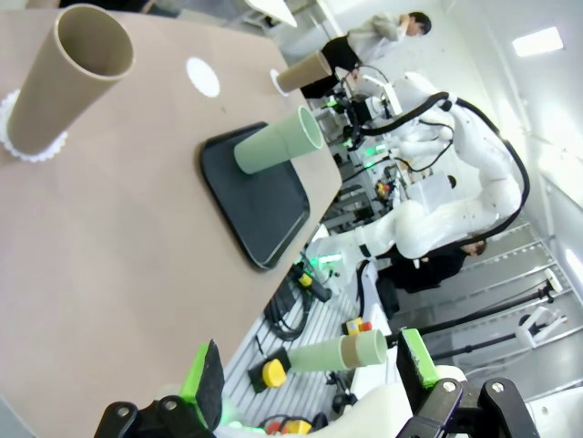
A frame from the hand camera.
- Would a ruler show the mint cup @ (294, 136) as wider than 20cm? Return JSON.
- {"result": false}
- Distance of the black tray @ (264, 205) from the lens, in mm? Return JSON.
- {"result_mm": 681}
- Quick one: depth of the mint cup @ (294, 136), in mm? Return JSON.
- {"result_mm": 568}
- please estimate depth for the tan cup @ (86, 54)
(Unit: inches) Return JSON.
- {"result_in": 10.1}
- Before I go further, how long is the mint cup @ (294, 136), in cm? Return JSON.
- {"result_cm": 17.4}
